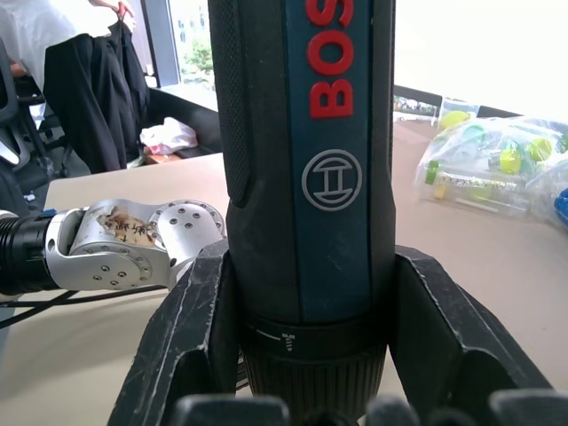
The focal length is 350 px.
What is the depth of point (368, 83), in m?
0.06
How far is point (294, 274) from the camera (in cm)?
6.9
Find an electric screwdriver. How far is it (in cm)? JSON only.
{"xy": [304, 77], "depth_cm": 5.9}
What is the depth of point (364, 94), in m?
0.06
